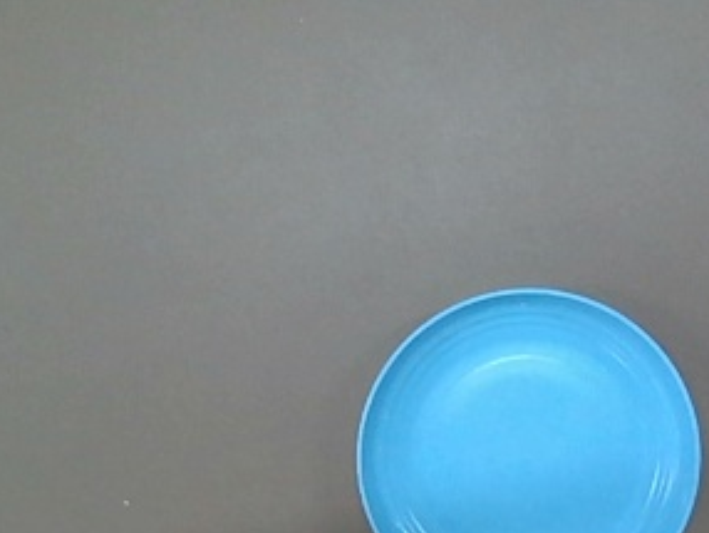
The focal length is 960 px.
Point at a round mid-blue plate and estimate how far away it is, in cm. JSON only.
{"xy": [529, 454], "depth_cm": 57.1}
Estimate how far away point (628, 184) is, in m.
0.56
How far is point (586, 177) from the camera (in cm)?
55.6
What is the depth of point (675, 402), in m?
0.55
